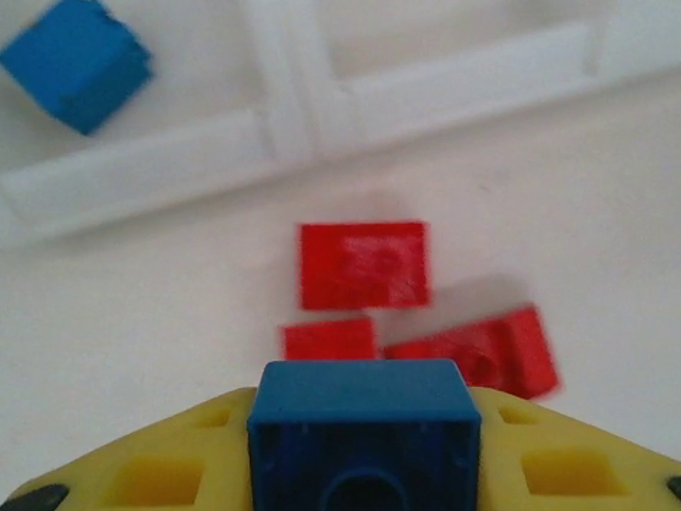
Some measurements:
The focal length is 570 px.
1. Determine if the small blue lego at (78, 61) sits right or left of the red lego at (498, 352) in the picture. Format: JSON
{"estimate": "left"}
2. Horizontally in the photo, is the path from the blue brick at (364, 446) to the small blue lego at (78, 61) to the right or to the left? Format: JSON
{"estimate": "left"}
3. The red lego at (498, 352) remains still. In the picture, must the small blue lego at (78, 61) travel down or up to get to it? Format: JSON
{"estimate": "down"}
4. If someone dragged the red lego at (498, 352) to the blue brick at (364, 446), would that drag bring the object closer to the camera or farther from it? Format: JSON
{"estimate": "closer"}
